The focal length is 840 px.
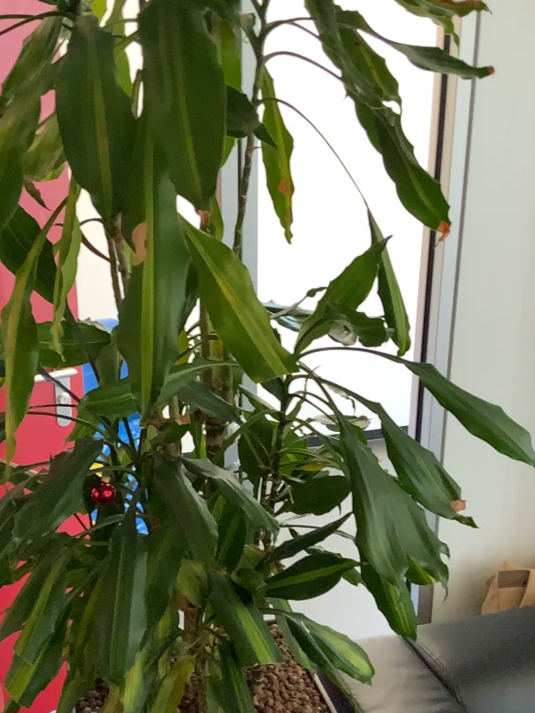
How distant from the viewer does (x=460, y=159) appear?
1.72 meters

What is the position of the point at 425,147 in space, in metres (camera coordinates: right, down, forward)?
(0.34, -0.45, 1.82)

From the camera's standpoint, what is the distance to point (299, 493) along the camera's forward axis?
47.9 inches

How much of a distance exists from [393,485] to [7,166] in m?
0.56

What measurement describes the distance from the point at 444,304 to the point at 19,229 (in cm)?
121

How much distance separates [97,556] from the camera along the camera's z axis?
3.38 ft

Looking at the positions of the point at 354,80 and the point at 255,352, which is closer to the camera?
the point at 255,352

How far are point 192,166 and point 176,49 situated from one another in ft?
0.32

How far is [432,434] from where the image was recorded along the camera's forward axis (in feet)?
6.17

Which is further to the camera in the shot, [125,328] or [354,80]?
[354,80]

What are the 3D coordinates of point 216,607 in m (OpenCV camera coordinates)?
(-0.06, 0.32, 1.04)

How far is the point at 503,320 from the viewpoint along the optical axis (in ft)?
6.03

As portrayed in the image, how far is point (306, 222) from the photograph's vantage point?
4.06 metres

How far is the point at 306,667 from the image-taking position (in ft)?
3.42

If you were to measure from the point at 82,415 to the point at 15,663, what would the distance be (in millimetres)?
328

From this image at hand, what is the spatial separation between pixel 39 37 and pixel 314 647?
751mm

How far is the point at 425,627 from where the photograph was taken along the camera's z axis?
1.67 metres

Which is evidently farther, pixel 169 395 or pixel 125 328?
pixel 169 395

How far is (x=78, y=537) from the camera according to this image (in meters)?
1.05

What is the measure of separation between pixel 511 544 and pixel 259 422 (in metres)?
1.07

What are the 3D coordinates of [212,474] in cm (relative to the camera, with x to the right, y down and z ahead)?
(-7, 14, 102)
